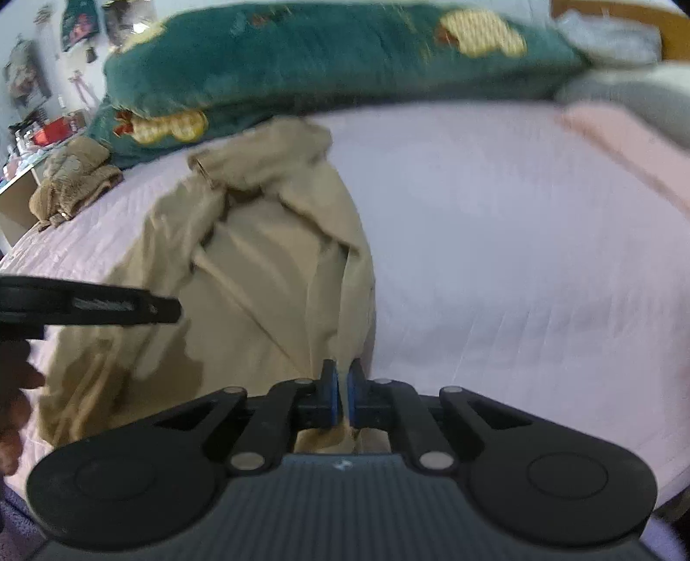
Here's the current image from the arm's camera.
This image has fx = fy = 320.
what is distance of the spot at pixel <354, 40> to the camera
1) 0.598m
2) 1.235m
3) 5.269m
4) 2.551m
1
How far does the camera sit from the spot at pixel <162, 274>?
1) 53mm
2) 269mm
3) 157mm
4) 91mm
2
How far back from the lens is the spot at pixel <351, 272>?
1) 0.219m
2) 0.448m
1
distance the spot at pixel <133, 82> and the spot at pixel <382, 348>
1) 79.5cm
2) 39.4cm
1
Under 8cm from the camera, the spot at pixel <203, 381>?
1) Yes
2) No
2
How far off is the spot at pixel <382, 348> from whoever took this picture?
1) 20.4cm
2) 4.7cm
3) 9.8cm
1
